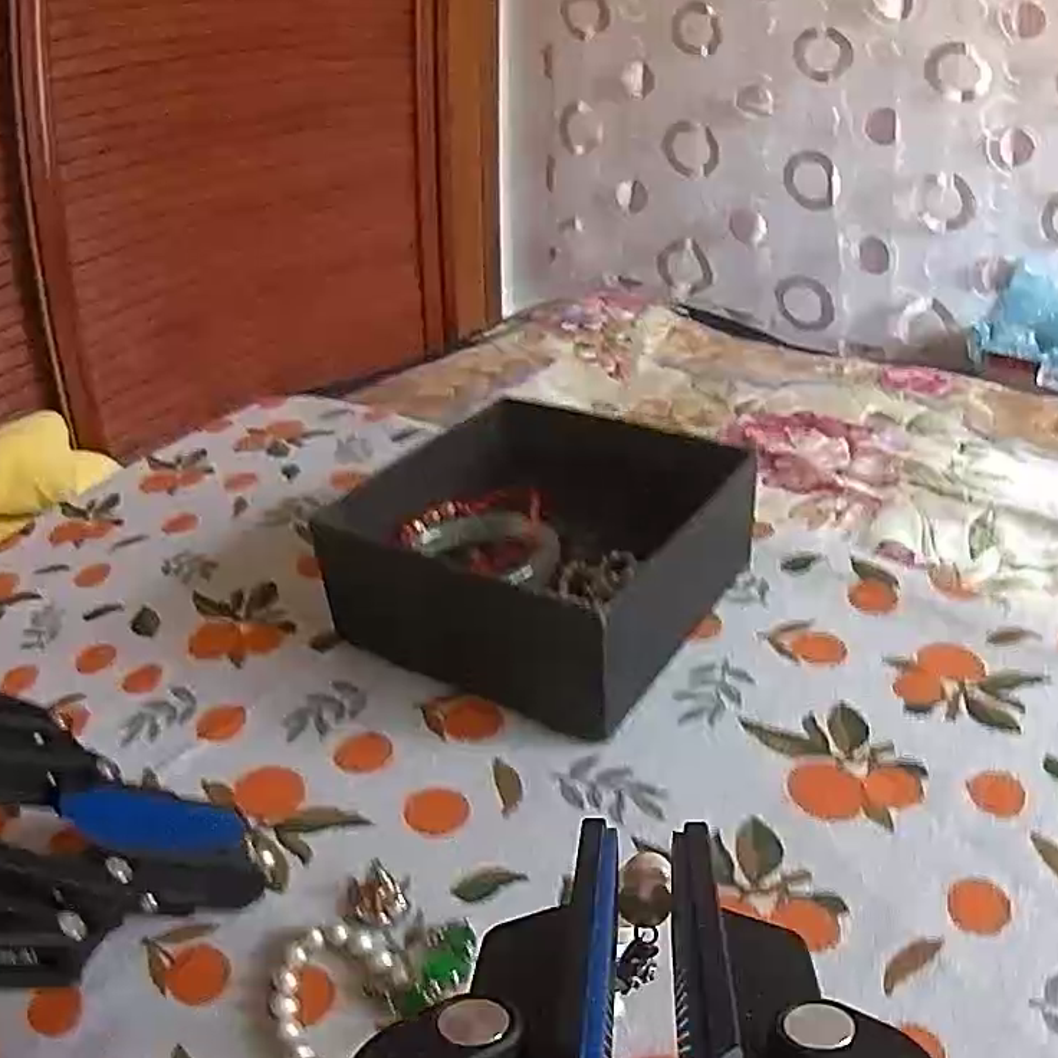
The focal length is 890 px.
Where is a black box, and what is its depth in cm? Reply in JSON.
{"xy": [572, 679], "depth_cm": 28.5}
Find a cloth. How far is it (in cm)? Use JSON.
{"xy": [1051, 834], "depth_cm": 26.3}
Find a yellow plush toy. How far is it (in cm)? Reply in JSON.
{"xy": [29, 470], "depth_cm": 63.4}
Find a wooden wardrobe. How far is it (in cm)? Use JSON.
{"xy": [5, 121], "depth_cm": 66.5}
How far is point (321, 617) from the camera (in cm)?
35.6
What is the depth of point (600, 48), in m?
1.932
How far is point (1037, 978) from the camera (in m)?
0.221
